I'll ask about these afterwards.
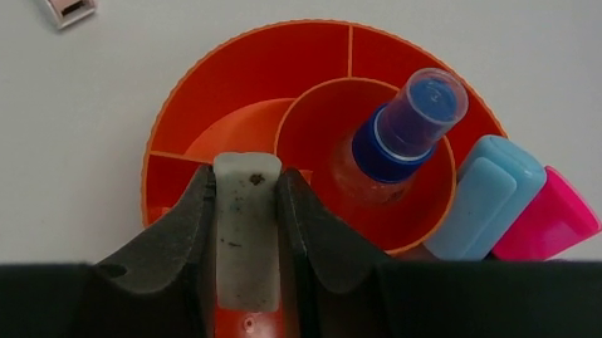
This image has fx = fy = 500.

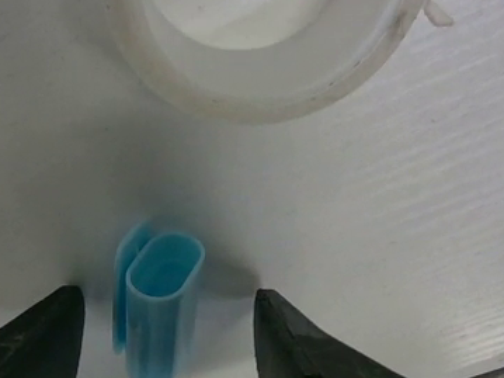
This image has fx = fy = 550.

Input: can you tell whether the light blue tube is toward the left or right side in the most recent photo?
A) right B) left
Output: B
